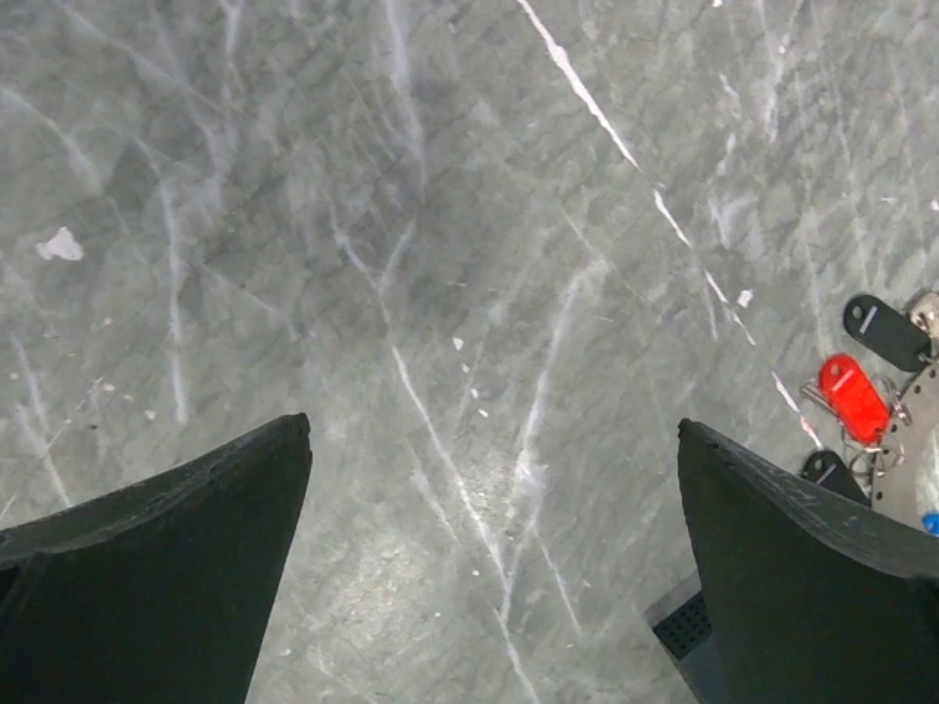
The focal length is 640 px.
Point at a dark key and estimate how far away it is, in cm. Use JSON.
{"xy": [879, 326], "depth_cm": 29.7}
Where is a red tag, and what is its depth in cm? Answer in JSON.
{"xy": [854, 399], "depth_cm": 29.8}
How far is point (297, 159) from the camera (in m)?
0.22
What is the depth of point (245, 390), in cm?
22.8
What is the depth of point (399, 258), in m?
0.24
